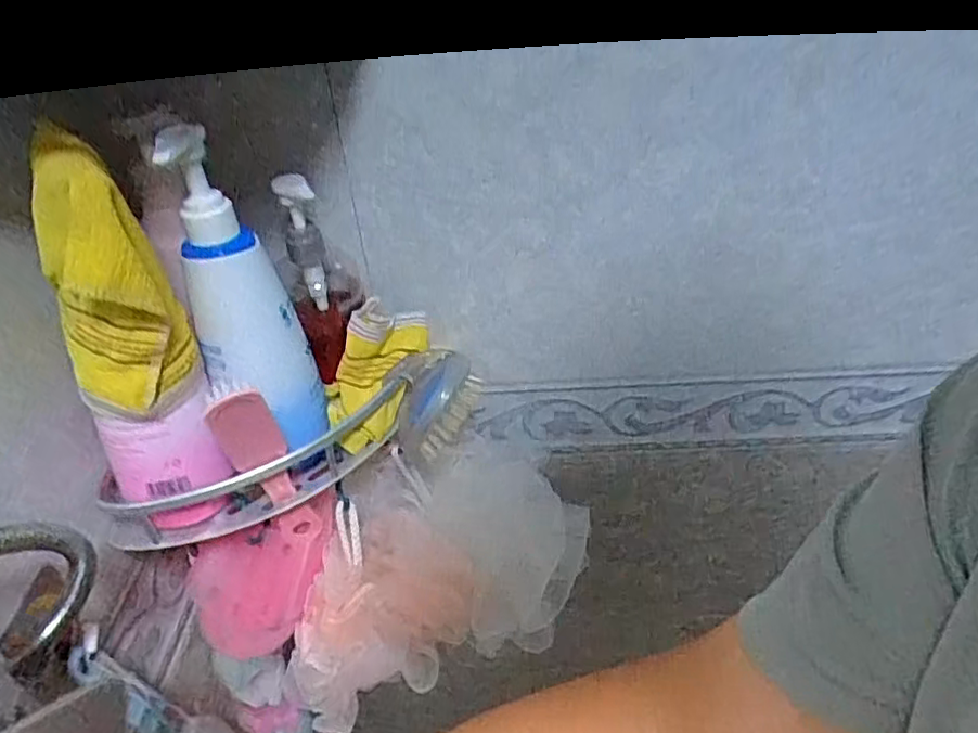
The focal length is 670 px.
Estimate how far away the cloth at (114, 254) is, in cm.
35.5
